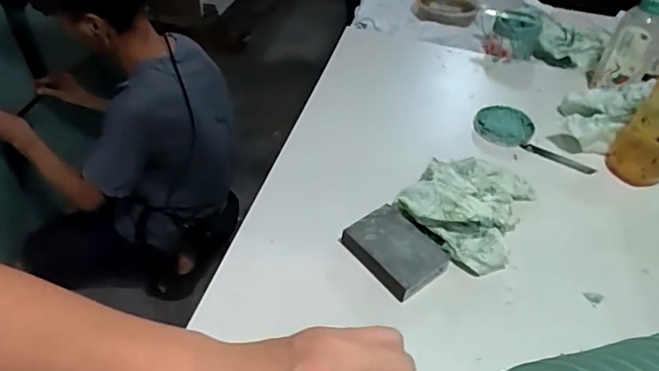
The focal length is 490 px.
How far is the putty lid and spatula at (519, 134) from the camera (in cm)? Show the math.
Endpoints: (474, 129), (595, 170)
Physical span: about 18.4 cm
Span in the image = sqrt((595 - 474)^2 + (170 - 129)^2) = 128 px
Distance = focal length * physical span / span in the image = 490 * 18.4 / 128 = 70.4 cm
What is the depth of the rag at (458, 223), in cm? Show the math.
Endpoints: (416, 181), (506, 266)
Physical span: about 14.6 cm
Span in the image = sqrt((506 - 416)^2 + (266 - 181)^2) = 124 px
Distance = focal length * physical span / span in the image = 490 * 14.6 / 124 = 57.7 cm
